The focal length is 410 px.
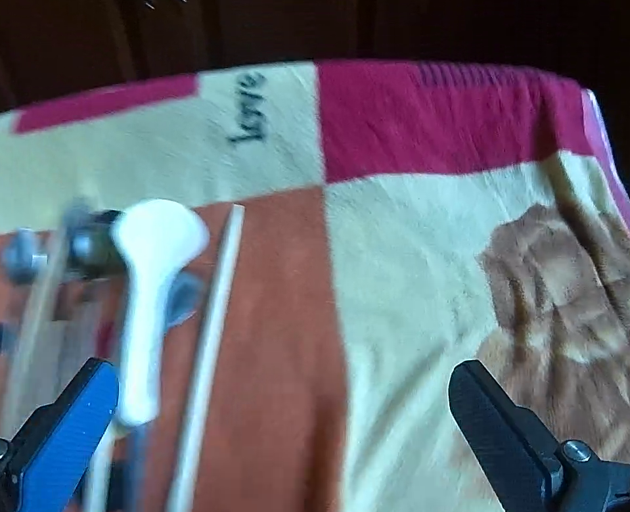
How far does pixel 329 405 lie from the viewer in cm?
18.4

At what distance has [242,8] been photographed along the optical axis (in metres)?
0.567

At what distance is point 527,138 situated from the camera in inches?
11.11

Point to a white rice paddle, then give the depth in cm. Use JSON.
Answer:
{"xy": [151, 282], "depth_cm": 21.3}

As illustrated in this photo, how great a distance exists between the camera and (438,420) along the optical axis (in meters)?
0.178

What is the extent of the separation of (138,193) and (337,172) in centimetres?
13.8

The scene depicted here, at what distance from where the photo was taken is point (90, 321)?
0.676 feet

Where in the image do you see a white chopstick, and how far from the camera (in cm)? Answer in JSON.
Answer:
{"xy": [210, 363], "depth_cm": 19.6}

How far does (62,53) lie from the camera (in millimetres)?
555

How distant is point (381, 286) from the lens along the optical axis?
229mm

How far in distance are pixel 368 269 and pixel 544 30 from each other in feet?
2.426

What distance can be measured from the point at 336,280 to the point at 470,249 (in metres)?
0.091

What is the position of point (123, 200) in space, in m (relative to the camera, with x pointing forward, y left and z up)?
(0.260, 0.133, 0.039)

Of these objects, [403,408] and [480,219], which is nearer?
[403,408]

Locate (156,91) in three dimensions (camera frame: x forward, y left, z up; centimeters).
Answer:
(26.9, 11.6, 12.4)

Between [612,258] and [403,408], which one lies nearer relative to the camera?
[403,408]

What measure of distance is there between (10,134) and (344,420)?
0.329 metres

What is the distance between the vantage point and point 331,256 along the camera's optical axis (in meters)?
0.242
